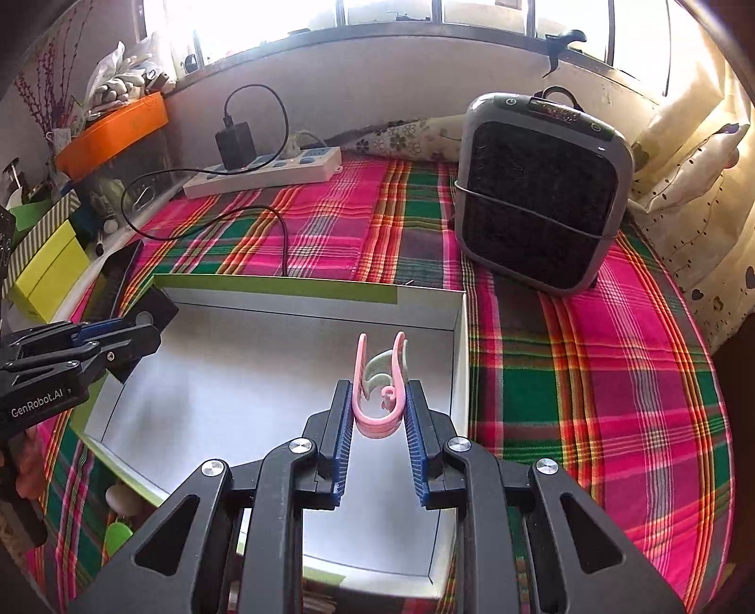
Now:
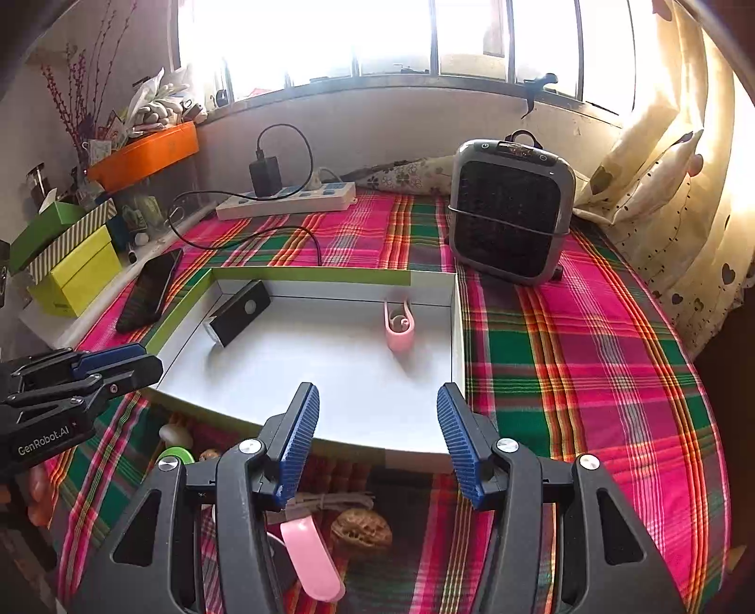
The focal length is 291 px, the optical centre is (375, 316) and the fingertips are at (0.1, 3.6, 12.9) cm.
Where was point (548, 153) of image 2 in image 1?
[599, 121]
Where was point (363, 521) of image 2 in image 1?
out of view
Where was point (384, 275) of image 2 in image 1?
[364, 288]
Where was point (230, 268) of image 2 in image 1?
[179, 273]
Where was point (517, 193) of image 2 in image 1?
[552, 172]
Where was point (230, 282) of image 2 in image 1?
[177, 291]
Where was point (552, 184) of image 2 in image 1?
[605, 165]
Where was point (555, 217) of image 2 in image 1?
[606, 211]
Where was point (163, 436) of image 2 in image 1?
[108, 502]
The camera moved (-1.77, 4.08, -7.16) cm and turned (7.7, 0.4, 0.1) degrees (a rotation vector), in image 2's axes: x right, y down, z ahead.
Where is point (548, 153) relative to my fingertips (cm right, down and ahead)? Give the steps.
In image 1: (599, 121)
Lens distortion: too large to triangulate
Depth ≈ 18.7 cm
Right of the camera ≈ 14.8 cm
Down from the camera ≈ -14.0 cm
Offset = (right, down, depth) - fingertips = (14.8, -14.0, 18.7) - (0.1, 3.6, 12.9) = (14.7, -17.6, 5.8) cm
If I closed now, would that point be between the fingertips? no
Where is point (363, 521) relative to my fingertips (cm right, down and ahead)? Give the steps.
In image 1: out of view, so can't triangulate
Depth ≈ 11.2 cm
Right of the camera ≈ -0.6 cm
Down from the camera ≈ 9.6 cm
Offset = (right, down, depth) - fingertips = (-0.6, 9.6, 11.2) - (0.1, 3.6, 12.9) = (-0.7, 6.0, -1.7) cm
If I closed now, would that point be between the fingertips? no
